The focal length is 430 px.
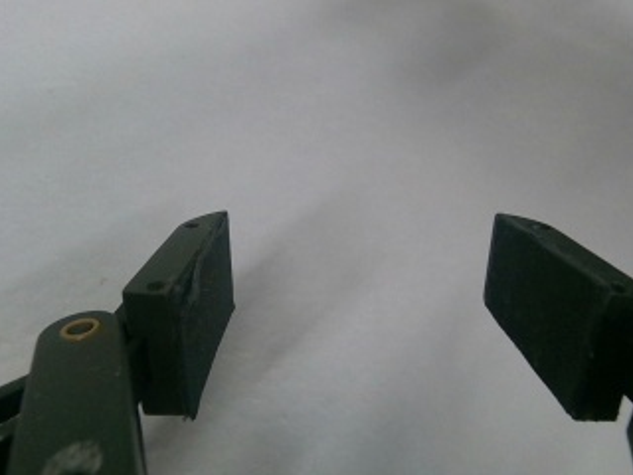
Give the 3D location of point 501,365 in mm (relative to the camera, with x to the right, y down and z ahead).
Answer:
(64, 45, 149)

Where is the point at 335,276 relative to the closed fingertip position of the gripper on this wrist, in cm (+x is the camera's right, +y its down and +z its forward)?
(-0.4, 0.6, 3.0)

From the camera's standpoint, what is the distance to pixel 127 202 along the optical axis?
0.130m

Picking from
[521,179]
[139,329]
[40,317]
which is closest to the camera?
[139,329]

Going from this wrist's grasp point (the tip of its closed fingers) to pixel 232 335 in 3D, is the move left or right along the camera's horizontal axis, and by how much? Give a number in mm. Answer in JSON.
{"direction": "left", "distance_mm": 35}

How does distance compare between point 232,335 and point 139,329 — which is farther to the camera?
point 232,335

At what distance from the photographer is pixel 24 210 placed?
120 mm

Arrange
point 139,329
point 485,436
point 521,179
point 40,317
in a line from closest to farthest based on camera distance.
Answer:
1. point 139,329
2. point 40,317
3. point 485,436
4. point 521,179

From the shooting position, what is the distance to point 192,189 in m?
0.139

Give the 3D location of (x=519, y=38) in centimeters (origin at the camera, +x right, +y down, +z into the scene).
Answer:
(10.9, -10.7, 22.9)

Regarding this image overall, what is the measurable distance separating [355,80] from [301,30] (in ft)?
0.103

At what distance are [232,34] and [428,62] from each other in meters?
0.090

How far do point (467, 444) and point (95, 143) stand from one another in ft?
0.495

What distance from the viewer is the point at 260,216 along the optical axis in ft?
0.468

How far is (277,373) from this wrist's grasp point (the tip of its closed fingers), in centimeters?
4.2

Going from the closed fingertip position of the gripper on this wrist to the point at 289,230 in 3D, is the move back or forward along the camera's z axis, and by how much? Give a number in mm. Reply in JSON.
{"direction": "forward", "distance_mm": 31}

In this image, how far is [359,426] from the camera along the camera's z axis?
12.7cm

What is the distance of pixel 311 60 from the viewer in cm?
17.6

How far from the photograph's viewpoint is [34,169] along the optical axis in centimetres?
12.6

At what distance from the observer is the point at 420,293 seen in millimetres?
150

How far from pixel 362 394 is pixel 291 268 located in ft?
0.147

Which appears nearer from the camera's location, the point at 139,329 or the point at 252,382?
the point at 139,329

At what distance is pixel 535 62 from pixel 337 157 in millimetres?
140

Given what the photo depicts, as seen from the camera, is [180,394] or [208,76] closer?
[180,394]

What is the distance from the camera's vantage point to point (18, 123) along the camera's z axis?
0.424 ft

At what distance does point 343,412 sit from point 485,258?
0.267ft

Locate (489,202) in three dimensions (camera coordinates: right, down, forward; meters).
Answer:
(0.071, -0.014, 0.177)
